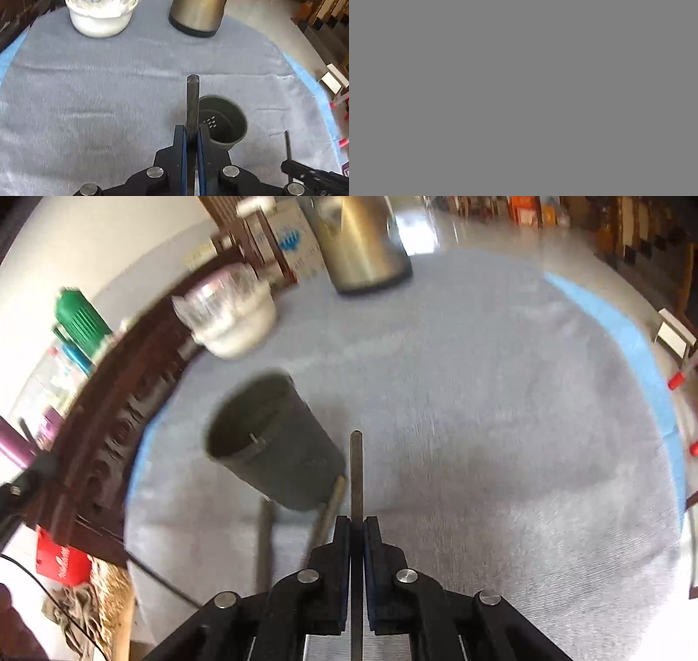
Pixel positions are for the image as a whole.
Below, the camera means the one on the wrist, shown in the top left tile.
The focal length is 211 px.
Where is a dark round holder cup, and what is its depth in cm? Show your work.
Pixel: (224, 124)
Endpoints: (206, 95), (238, 142)
Span in pixels = sqrt((238 - 206)^2 + (142 - 95)^2) = 57 px
Physical span: about 8.4 cm
Depth = focal length * physical span / span in pixels = 211 * 8.4 / 57 = 31.1 cm
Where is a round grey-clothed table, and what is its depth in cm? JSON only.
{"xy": [85, 102], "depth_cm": 34.5}
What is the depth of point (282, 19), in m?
2.887
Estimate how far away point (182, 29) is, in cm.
59.8
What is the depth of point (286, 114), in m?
0.473
